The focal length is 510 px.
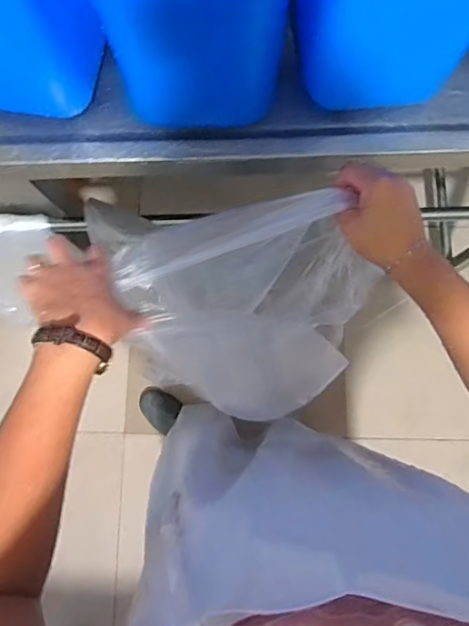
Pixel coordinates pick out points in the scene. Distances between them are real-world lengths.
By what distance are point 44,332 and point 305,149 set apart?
1.315ft

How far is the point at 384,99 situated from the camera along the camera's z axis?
21.94 inches

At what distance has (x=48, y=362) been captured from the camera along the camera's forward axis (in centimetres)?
40.3

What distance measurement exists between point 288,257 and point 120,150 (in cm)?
24.1

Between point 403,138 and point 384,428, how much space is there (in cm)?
98.9

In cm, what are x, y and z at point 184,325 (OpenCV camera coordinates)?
(-5.4, 1.3, 56.5)

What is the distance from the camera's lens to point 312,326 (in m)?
0.586

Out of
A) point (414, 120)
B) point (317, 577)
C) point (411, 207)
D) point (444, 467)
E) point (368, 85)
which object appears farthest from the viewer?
point (444, 467)

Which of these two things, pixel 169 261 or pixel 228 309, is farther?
pixel 228 309

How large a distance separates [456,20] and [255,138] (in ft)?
0.823

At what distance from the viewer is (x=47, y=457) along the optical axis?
0.397m

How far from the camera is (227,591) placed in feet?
0.889

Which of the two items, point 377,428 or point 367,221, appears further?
point 377,428

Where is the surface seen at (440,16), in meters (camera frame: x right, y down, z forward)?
(0.183, -0.263, 0.444)

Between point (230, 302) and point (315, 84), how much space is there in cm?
26.6

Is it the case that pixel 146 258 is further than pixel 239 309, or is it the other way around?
pixel 239 309

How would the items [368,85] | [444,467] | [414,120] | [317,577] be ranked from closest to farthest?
[317,577] < [368,85] < [414,120] < [444,467]

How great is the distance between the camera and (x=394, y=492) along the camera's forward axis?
38.9 cm

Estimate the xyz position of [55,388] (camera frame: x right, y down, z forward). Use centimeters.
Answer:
(-14.0, 5.8, 40.4)

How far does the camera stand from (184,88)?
0.537 m

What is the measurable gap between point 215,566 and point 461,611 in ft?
0.416

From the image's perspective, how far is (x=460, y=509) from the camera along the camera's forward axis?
0.354 meters

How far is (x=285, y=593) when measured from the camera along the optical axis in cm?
25.6
